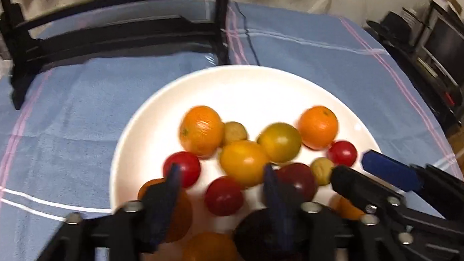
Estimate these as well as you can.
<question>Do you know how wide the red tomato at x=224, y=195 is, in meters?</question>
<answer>Roughly 0.03 m.</answer>
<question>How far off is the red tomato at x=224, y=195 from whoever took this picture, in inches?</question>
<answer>Around 5 in.</answer>
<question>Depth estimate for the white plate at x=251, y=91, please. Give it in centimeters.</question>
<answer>Depth: 23 cm.</answer>
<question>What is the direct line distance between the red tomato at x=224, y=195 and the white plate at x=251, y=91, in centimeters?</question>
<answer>About 13 cm, straight-line.</answer>
